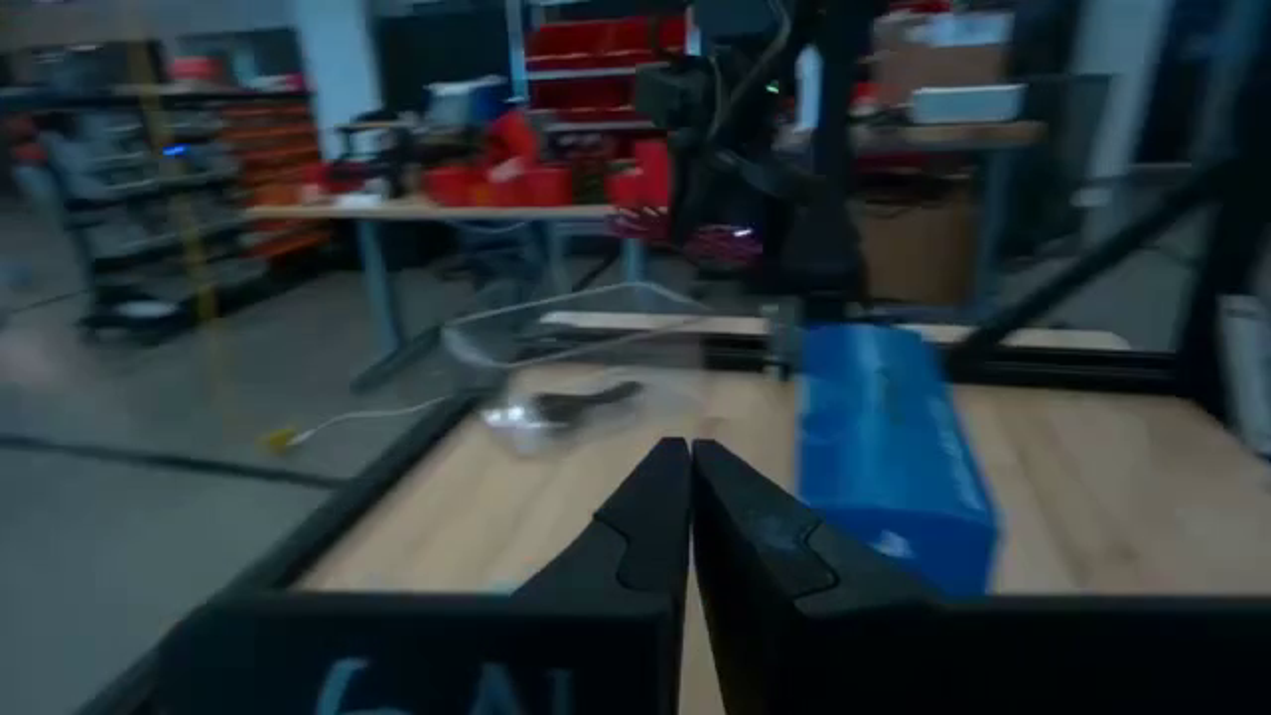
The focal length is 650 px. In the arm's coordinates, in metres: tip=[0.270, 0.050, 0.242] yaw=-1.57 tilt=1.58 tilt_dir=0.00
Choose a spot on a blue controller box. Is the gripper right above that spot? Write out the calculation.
Blue controller box: pixel (888, 473)
Where the gripper would land: below the image
Gap right in the image ≈ 0.074 m
Gap up in the image ≈ 0.103 m
Image right, in the arm's axes = (cos(yaw), sin(yaw)) = (cos(-1.57), sin(-1.57)) = (0.001, -1.000)
Image up, in the arm's axes = (-sin(yaw), cos(yaw)) = (1.000, 0.001)
Move = gap right × image right + gap up × image up = 0.074 × (0.001, -1.000) + 0.103 × (1.000, 0.001) = (0.103, -0.074) m
Goal = tip + move = (0.270, 0.050) + (0.103, -0.074) = (0.373, -0.024) m
Length of the move = √(0.103² + (-0.074)²) = 0.127 m
Lined up (within 0.02 m)? 0.127 ≥ 0.02, so no
